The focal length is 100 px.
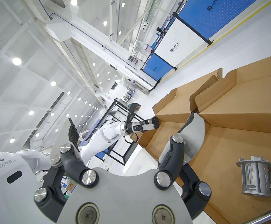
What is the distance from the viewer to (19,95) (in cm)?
256.6

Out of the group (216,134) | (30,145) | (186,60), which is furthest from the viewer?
(30,145)

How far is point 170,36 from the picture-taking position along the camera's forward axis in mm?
2999

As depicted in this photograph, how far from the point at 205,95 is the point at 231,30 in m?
2.78

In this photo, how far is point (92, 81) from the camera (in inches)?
203.78

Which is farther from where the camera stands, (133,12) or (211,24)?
(133,12)

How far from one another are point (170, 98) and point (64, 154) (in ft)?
2.34

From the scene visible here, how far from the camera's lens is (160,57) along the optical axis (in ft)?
12.70

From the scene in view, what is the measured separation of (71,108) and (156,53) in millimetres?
4623

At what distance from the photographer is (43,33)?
2.29 metres

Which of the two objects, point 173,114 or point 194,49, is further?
point 194,49

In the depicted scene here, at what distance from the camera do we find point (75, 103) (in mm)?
5121

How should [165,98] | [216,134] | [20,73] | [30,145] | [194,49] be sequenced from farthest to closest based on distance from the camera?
1. [30,145]
2. [194,49]
3. [20,73]
4. [165,98]
5. [216,134]

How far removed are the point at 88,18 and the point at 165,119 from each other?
13.360 feet

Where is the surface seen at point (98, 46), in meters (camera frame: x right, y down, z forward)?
(-0.895, -1.801, 2.871)

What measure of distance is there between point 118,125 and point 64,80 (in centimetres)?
425.2

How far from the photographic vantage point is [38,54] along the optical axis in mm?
2523

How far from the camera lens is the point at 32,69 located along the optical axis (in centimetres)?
258.6

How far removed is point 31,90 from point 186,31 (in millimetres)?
4708

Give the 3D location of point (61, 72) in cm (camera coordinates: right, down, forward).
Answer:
(-238.9, -128.4, 353.1)

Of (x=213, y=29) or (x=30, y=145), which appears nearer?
(x=213, y=29)

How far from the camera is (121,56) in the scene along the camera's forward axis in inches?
129.37

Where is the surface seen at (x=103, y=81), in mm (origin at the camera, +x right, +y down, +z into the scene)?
(-1352, -1364, 5142)
